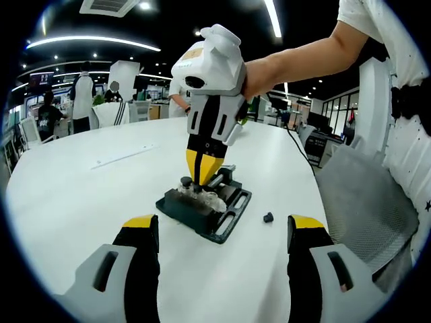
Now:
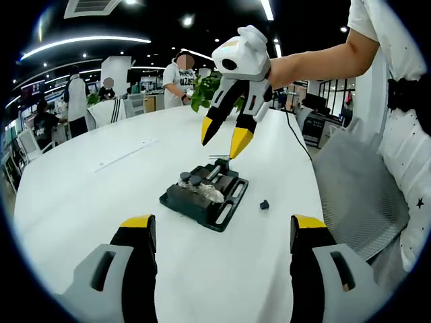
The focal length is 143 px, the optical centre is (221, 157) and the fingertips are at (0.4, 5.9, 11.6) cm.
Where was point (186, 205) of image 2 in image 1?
[184, 212]
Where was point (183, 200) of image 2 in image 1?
[182, 206]
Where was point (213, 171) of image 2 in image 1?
[215, 179]
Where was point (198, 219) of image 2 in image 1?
[196, 228]
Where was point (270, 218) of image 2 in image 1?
[274, 230]
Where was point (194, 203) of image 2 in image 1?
[193, 210]
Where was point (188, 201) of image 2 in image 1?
[187, 208]
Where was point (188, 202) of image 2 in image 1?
[187, 209]
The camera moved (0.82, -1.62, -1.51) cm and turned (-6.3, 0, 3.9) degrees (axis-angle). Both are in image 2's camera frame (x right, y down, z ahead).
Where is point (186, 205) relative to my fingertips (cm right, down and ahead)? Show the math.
In image 1: (184, 212)
Lens distortion: small
Corrected for the turn = (184, 212) rotated by (6.3, 0, -3.9) degrees = (188, 197)
Disparity in y = 197 - 205 = -8 px, too small to triangulate
Depth: about 22.2 cm
Right of the camera: about -5.8 cm
Down from the camera: about 8.1 cm
Offset = (right, down, depth) - fingertips = (-5.8, 8.1, 22.2) - (0.4, 5.9, 11.6) = (-6.2, 2.2, 10.6) cm
If I closed now, would that point be between the fingertips? no
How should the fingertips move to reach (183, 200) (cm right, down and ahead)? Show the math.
In image 1: (182, 206)
Lens distortion: small
Corrected for the turn = (182, 206) rotated by (6.3, 0, -3.9) degrees = (186, 191)
Disparity in y = 191 - 200 = -9 px, too small to triangulate
Depth: about 22.1 cm
Right of the camera: about -6.2 cm
Down from the camera: about 7.1 cm
Offset = (right, down, depth) - fingertips = (-6.2, 7.1, 22.1) - (0.4, 5.9, 11.6) = (-6.6, 1.2, 10.5) cm
If I closed now, would that point be between the fingertips? no
